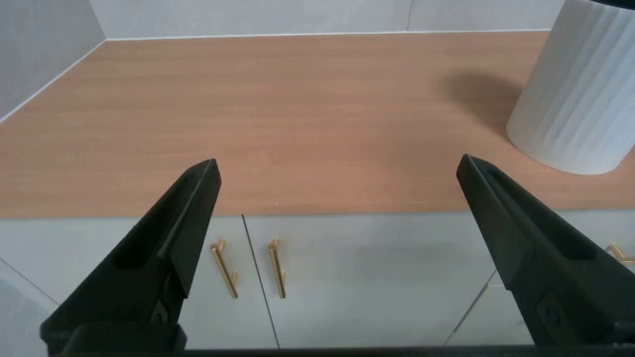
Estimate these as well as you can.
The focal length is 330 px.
### For this image, determine the depth of the spot at pixel x=465, y=223. Roughly is fine. Tell me briefly.
The spot at pixel x=465, y=223 sits about 45 cm away.

### Find out if the holder seen at x=581, y=89 is farther than 28 cm from the camera
Write 1 for yes and 0 for no.
1

### What's the range from the camera to the spot at pixel x=260, y=123? Roughly is fine. Tell me briefly.
Depth: 53 cm.

### In this picture, how far from the camera is the spot at pixel x=618, y=55? Roughly is fine. Tell me briefly.
34 cm.

### Between the spot at pixel x=260, y=123 and the holder seen at x=581, y=89, how far is it? Roughly is fine. Tell me briefly.
~44 cm

### the camera and the spot at pixel x=277, y=332 less than 200 cm apart? Write 1 for yes and 0 for no.
1

### Could you estimate how far the spot at pixel x=452, y=33 is from the camera? Roughly is fine. Tell me briefly.
Maybe 86 cm.

### Distance of the spot at pixel x=88, y=77 from the lens? Roughly is fine. Tell me briefly.
67 cm or so.

